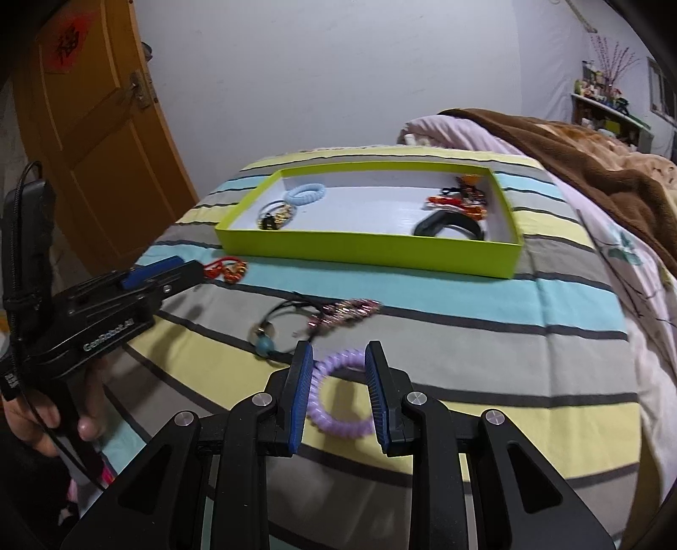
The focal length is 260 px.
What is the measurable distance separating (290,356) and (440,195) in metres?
0.236

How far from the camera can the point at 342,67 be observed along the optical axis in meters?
0.939

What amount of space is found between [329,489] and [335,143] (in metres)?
1.403

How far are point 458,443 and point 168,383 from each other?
19.9 centimetres

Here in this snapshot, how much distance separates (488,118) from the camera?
0.500 meters

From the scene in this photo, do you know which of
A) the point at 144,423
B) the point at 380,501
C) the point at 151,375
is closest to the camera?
the point at 380,501

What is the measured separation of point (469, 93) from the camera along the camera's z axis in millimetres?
1059

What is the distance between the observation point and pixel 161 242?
338 mm

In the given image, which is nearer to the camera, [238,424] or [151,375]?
[238,424]

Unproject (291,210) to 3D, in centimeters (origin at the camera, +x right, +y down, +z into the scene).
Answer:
(-5.2, -8.4, 28.5)

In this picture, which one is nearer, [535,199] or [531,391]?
[531,391]

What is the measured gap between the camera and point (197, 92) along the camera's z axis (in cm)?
88.3

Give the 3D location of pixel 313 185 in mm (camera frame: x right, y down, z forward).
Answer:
(-32, -132, 332)

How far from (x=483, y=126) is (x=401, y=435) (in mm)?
698

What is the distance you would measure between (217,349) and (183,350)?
38mm

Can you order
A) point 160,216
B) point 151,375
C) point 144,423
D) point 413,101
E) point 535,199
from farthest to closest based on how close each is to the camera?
1. point 413,101
2. point 160,216
3. point 535,199
4. point 151,375
5. point 144,423

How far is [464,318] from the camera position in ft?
0.522

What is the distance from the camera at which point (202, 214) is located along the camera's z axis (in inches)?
14.44

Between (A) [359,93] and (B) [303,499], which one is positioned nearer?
(B) [303,499]

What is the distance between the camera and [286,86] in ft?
3.192

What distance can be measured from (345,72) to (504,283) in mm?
1301

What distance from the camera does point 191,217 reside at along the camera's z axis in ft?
1.230

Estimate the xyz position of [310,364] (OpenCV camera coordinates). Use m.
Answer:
(-0.011, 0.035, 0.109)
